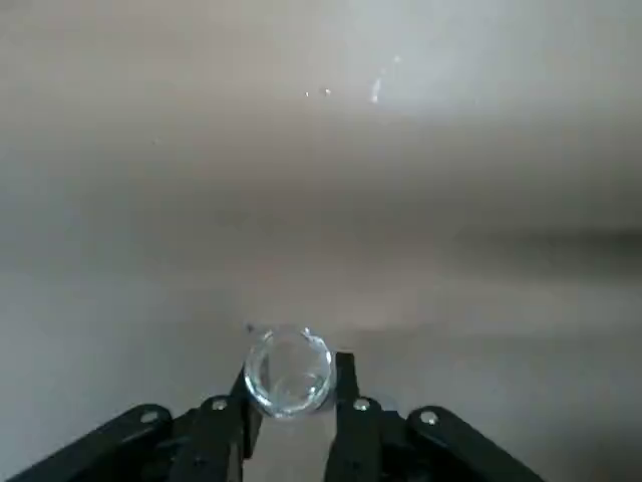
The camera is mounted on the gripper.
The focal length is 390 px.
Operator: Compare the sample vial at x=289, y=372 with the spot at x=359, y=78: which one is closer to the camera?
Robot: The sample vial at x=289, y=372 is closest.
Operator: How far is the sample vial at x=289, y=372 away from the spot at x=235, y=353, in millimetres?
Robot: Around 86 mm.
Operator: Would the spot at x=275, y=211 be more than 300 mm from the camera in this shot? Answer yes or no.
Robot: No.
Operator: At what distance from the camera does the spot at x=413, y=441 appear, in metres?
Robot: The spot at x=413, y=441 sits about 0.099 m away.
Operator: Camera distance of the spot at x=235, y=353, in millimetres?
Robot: Approximately 204 mm.
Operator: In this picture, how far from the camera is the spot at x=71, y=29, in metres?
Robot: The depth is 0.298 m.
